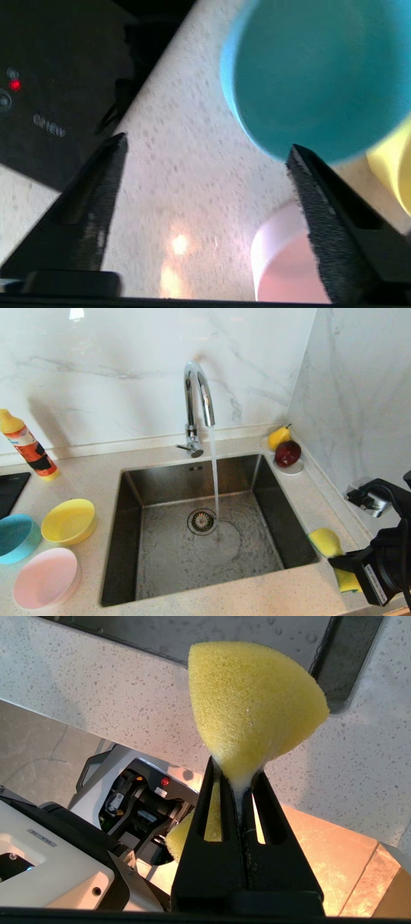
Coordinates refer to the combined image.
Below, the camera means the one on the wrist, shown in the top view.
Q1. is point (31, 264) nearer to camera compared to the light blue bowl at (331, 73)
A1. Yes.

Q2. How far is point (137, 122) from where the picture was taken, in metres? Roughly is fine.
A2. 0.20 metres.

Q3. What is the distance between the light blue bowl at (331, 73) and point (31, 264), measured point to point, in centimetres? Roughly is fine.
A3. 20 centimetres.

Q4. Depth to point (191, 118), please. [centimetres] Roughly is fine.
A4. 20 centimetres.

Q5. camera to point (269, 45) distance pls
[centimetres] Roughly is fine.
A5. 19 centimetres.

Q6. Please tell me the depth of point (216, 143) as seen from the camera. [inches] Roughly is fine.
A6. 8 inches.

